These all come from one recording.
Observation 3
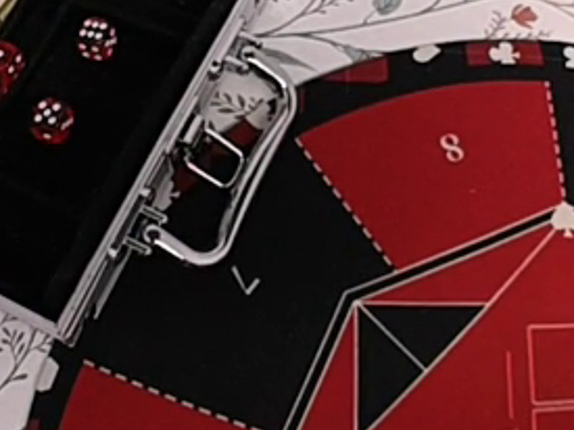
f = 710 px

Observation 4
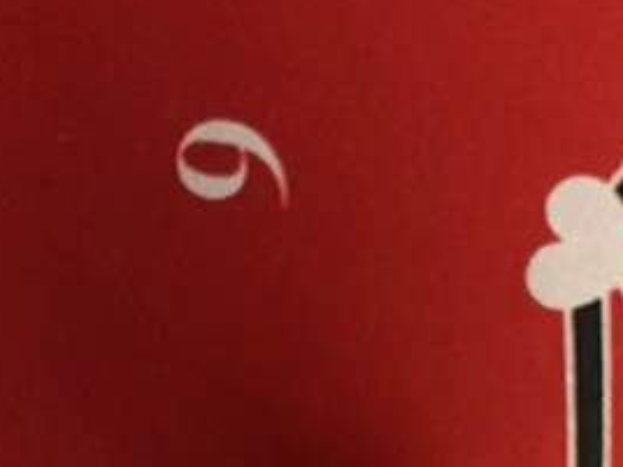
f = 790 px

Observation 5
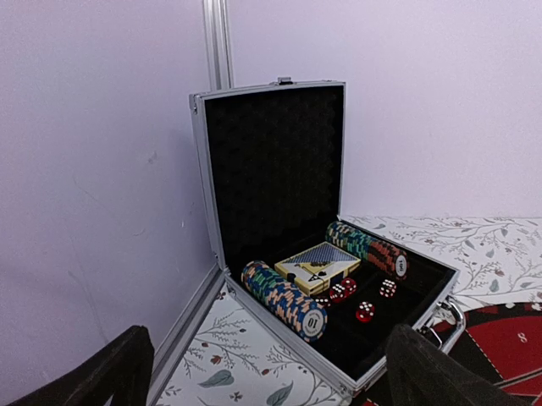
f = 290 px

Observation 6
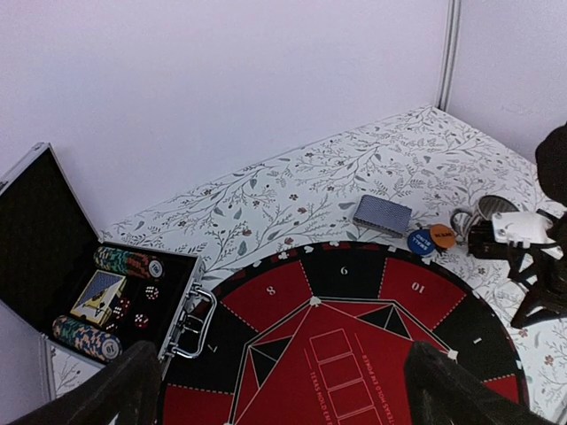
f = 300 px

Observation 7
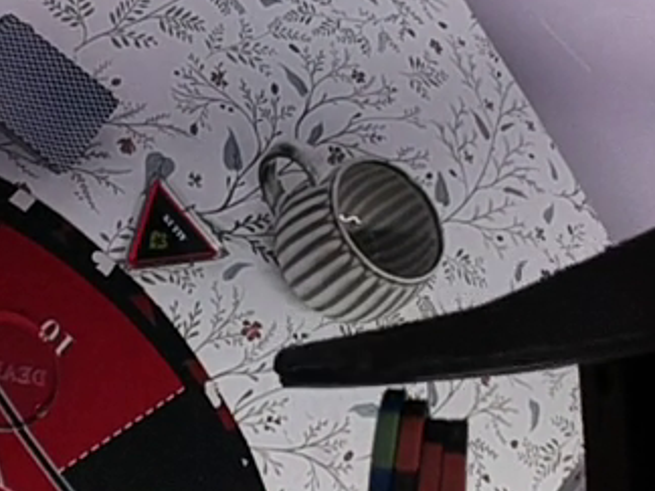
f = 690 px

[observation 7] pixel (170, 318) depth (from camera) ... 392 millimetres
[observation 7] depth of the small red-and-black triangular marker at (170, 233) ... 407 millimetres
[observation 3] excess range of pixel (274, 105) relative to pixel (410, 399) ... 45 millimetres
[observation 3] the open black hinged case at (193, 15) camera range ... 337 millimetres
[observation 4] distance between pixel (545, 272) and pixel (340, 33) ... 37 millimetres
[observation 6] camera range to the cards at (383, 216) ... 473 millimetres
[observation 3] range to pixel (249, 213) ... 316 millimetres
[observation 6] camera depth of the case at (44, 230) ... 346 millimetres
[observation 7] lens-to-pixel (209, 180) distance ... 444 millimetres
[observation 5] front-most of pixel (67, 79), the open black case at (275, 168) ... pixel (67, 79)
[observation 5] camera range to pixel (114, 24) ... 227 millimetres
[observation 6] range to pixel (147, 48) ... 402 millimetres
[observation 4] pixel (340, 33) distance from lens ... 86 millimetres
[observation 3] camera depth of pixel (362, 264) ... 309 millimetres
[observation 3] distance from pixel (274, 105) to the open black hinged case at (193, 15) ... 61 millimetres
